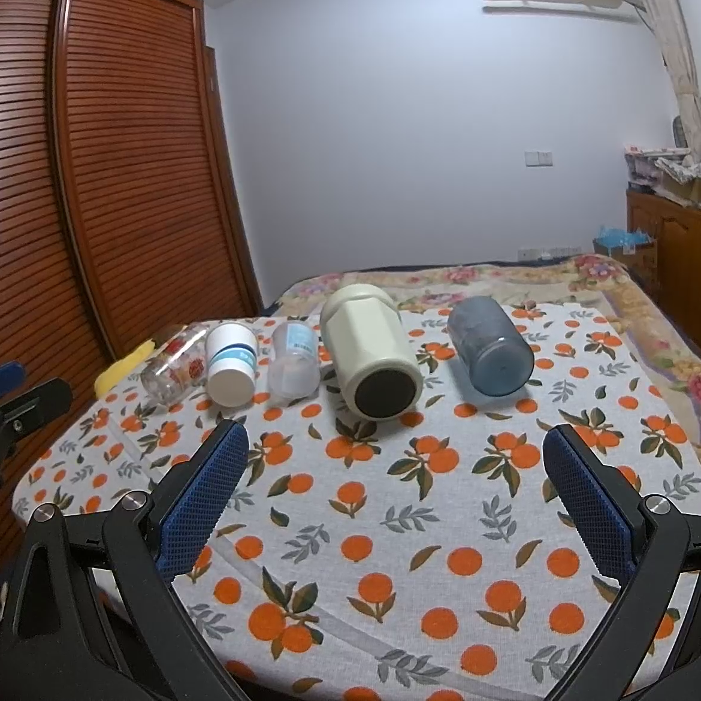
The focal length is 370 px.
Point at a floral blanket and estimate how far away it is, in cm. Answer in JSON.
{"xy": [650, 334], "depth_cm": 82.5}
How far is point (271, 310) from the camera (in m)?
1.341
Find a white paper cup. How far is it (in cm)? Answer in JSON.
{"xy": [230, 342], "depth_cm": 38.0}
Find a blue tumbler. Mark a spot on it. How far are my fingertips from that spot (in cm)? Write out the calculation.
Where the fingertips would meet: at (398, 420), depth ~ 12.9 cm
Blue tumbler: at (493, 350), depth ~ 31.3 cm
Ahead = object depth - fingertip depth = 31.3 - 12.9 = 18.4 cm
Right of the fingertips ~ 8.4 cm
Down from the fingertips ~ -0.9 cm
Distance = sqrt(ahead**2 + right**2 + down**2) = sqrt(18.4**2 + 8.4**2 + (-0.9)**2) = 20.2 cm
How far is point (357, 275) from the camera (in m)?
1.571
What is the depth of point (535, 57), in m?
1.691
